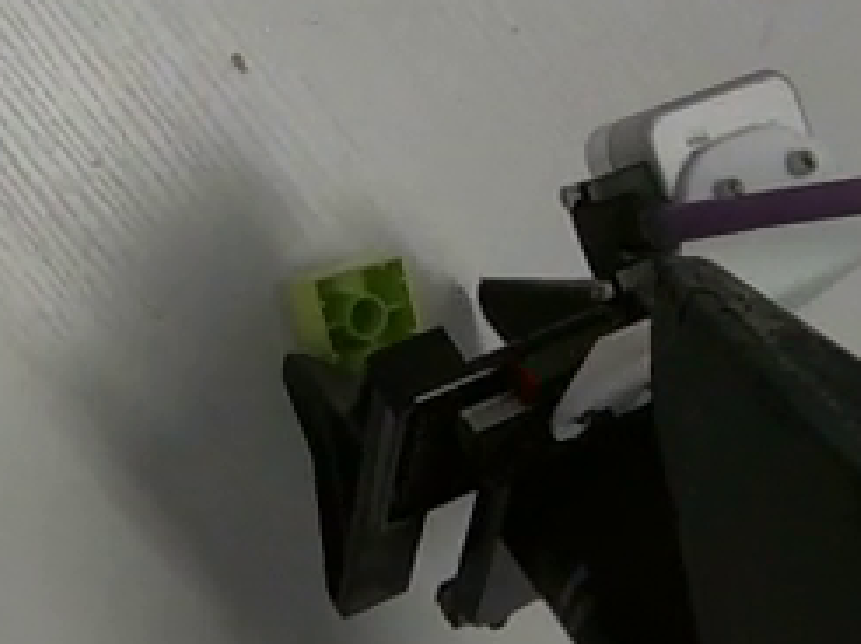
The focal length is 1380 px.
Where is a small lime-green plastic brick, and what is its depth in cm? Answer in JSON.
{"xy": [355, 309], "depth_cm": 41.8}
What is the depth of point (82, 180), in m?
0.397
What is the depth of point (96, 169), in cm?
40.0
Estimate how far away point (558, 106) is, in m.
0.472
